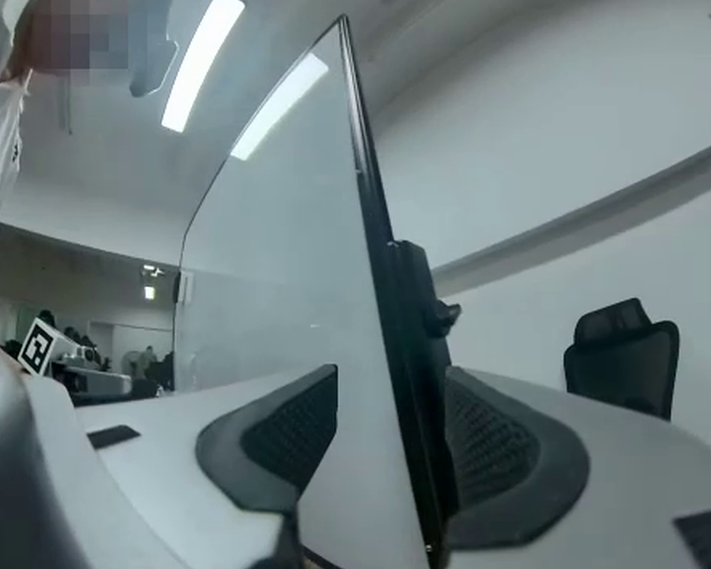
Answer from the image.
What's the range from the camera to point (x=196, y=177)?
roughly 277 cm
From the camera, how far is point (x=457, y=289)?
roughly 142 cm
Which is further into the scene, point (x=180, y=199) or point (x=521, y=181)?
point (x=180, y=199)
